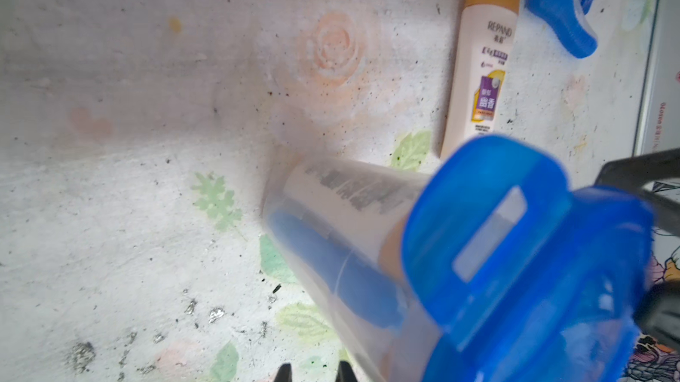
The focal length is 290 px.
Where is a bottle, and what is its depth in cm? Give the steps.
Location: (491, 2)
Edges: (454, 64), (506, 73)
Apparent size = √((506 - 454)² + (73 - 64)²) = 53 px
True size ≈ 3.6 cm
Distance = focal length × true size / apparent size = 290 × 3.6 / 53 = 19.7 cm
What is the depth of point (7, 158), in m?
0.124
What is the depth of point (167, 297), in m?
0.168
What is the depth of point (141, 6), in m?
0.131
